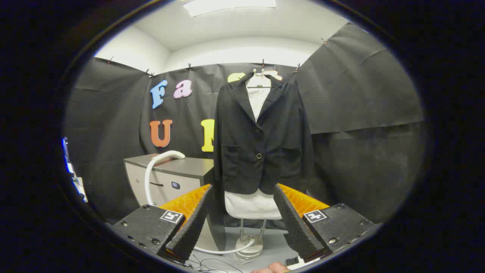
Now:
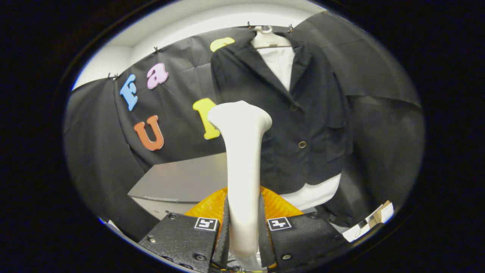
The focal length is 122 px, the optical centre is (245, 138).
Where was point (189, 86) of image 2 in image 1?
[203, 106]
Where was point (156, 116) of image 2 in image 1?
[171, 121]
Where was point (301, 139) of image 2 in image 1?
[258, 151]
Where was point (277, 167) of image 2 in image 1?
[238, 169]
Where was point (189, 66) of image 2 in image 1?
[208, 90]
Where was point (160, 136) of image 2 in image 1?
[167, 137]
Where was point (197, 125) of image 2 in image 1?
[200, 138]
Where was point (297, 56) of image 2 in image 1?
[269, 95]
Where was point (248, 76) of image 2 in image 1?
[235, 105]
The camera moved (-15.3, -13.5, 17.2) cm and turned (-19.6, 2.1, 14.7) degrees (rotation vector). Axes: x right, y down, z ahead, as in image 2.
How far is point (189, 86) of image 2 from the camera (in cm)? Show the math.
Same point in image 1: (203, 106)
Lens distortion: too large to triangulate
Estimated depth ≈ 72.0 cm
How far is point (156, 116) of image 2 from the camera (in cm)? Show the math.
Same point in image 1: (171, 121)
Lens distortion: too large to triangulate
Estimated depth ≈ 74.5 cm
